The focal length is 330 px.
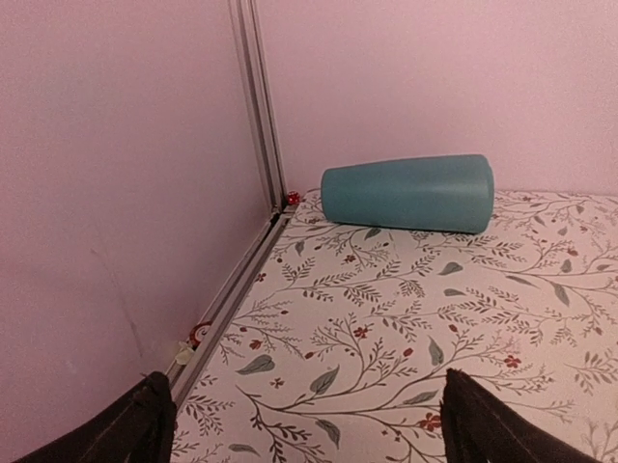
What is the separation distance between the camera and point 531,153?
17.02 inches

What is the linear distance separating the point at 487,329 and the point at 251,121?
435 mm

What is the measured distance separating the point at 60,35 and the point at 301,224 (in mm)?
377

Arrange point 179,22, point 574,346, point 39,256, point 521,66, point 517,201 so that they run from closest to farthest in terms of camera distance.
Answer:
point 39,256
point 574,346
point 179,22
point 521,66
point 517,201

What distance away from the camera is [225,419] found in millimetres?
222

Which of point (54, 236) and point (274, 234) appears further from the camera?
point (274, 234)

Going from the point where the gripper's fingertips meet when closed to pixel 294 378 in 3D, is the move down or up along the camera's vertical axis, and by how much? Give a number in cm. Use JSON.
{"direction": "down", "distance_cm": 7.2}

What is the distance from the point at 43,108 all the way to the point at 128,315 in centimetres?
19.8

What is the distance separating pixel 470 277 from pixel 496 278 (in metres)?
0.030

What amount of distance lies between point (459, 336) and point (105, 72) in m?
0.389

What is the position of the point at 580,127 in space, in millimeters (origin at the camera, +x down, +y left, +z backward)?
(-159, -439, -382)

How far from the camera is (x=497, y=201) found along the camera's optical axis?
44.9 centimetres

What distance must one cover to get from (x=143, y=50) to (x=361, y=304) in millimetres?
337

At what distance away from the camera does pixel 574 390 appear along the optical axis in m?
0.180

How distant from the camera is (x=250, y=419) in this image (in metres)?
0.221

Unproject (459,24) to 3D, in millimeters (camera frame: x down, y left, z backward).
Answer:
(-288, -217, -372)

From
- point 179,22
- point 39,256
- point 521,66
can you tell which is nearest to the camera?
point 39,256

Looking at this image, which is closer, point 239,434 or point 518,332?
point 239,434

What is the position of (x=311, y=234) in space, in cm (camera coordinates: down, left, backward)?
(1.0, -0.7, -44.0)

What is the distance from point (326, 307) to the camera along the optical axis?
31.9cm

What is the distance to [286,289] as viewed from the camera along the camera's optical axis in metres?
0.350

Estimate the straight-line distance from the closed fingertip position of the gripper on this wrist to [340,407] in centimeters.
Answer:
15.5

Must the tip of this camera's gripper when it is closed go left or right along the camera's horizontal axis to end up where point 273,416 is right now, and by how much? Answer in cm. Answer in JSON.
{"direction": "left", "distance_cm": 2.5}

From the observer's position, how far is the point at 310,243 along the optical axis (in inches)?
16.65

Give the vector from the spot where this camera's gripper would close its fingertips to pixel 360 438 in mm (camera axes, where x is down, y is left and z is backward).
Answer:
(96, -38, -103)

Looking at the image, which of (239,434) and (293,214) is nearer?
(239,434)

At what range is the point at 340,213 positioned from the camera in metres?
0.422
